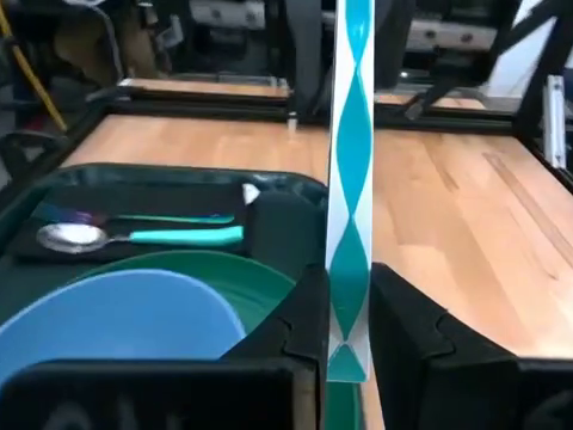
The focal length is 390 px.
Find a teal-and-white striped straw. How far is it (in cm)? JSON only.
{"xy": [350, 179], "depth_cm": 10.1}
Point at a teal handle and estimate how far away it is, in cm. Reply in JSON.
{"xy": [189, 237], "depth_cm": 40.1}
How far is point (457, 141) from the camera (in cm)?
66.0
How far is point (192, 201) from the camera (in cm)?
45.3
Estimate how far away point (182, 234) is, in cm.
40.3
